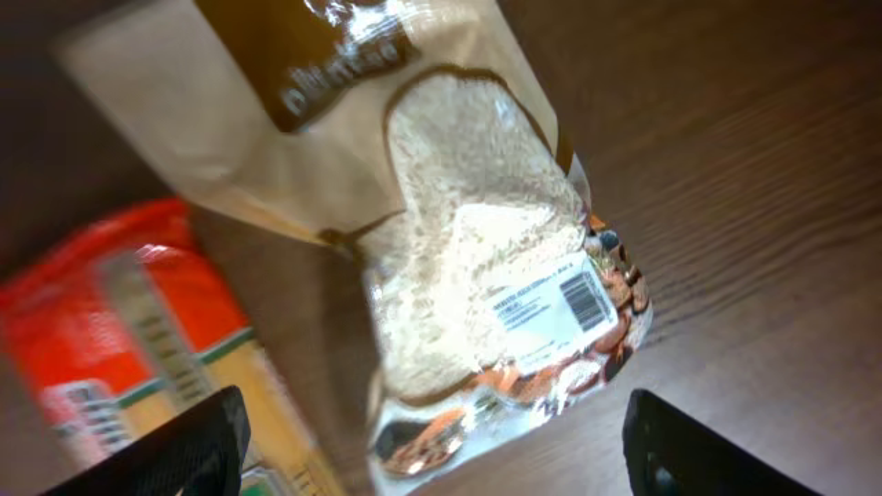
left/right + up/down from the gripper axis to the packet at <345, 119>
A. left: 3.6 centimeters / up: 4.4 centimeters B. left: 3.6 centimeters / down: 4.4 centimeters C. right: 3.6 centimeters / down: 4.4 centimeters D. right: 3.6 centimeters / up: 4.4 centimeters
A
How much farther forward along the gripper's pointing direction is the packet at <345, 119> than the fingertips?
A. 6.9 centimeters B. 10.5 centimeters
B
